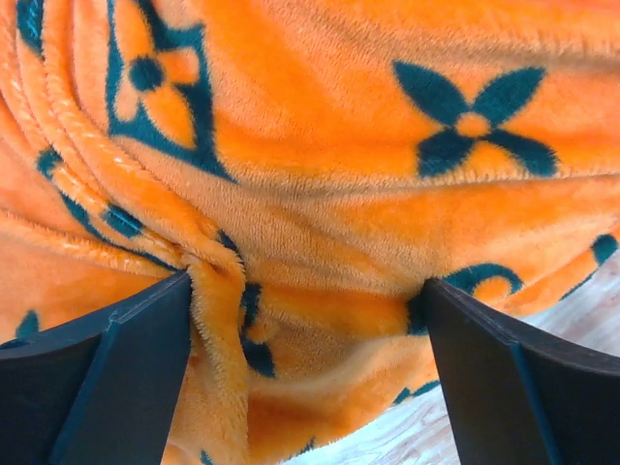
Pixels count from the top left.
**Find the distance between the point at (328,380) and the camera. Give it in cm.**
15.3

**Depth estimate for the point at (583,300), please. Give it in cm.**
42.5

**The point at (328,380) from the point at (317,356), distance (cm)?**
1.3

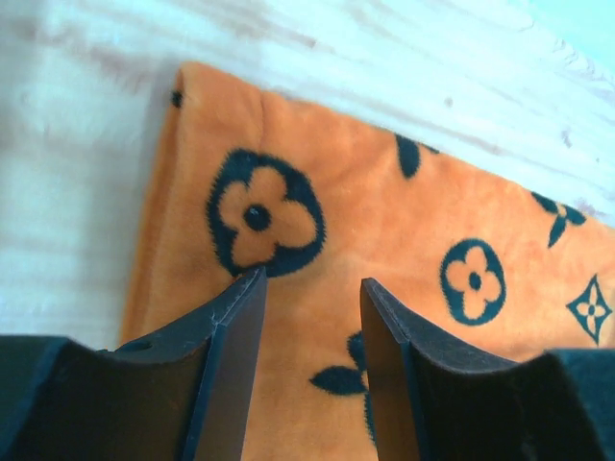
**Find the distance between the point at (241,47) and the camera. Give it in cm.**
17.0

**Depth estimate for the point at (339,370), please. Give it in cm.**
16.3

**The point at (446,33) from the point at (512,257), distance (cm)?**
15.2

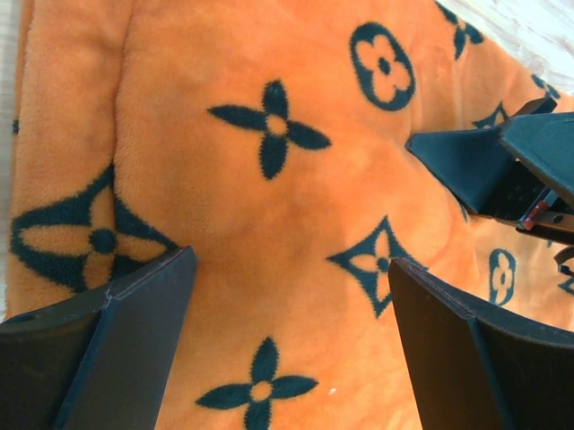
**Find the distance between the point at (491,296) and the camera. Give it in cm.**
28.7

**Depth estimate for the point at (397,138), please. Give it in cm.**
22.7

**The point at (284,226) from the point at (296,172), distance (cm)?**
2.8

